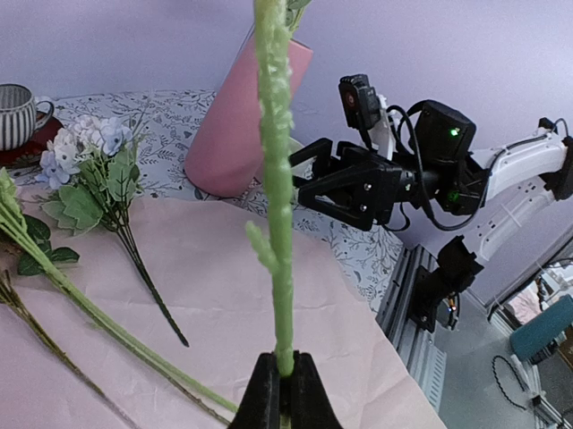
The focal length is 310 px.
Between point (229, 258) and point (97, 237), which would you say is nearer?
point (97, 237)

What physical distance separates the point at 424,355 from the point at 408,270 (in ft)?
0.747

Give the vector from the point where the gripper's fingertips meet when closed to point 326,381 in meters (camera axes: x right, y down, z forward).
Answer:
(0.052, 0.157, 0.237)

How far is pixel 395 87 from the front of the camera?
68.3 cm

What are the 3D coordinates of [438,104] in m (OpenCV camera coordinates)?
(0.183, -0.126, 0.315)

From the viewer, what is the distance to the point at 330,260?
50.8 cm

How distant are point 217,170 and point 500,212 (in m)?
0.498

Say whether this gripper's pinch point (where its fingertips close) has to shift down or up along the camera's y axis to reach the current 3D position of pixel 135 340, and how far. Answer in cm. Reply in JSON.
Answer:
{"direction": "down", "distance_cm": 7.1}

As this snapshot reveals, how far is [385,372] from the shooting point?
1.214 feet

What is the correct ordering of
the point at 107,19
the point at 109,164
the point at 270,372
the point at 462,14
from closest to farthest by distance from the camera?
the point at 270,372 → the point at 109,164 → the point at 107,19 → the point at 462,14

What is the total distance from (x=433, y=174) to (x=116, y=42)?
2.037 feet

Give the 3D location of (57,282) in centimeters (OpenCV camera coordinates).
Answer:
(-21.8, 7.0, 23.4)

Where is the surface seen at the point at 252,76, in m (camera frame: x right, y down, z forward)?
(-0.043, -0.181, 0.383)

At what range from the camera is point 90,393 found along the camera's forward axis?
198 millimetres

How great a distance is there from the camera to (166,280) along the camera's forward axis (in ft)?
1.088

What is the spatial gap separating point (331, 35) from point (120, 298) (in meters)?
0.765

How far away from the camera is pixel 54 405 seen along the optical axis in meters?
0.171

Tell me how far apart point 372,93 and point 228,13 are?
2.010 ft

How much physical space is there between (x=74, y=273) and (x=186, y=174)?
0.261 metres

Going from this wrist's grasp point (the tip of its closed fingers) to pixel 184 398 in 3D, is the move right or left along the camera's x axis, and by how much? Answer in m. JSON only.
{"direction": "left", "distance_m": 0.094}

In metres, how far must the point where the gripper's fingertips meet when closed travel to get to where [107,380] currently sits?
0.227

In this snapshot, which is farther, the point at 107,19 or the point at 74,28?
the point at 107,19

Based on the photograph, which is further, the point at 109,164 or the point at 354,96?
the point at 109,164

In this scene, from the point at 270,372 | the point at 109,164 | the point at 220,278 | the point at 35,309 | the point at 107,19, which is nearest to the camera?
the point at 270,372

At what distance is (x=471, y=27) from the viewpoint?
1.758 feet

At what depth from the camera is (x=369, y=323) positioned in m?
0.429

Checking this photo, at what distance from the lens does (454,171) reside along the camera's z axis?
1.082 feet
